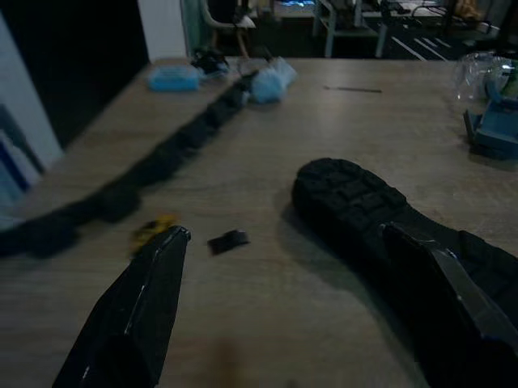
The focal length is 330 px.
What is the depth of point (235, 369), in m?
0.209
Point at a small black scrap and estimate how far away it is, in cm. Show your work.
Pixel: (227, 240)
Edges: (209, 248), (246, 234)
Span in the image = √((246 - 209)² + (248 - 234)²) = 40 px
Physical span ≈ 3.5 cm
Distance = focal length × physical span / span in the image = 330 × 3.5 / 40 = 28.9 cm
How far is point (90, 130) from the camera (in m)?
0.465
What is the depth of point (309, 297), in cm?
24.9
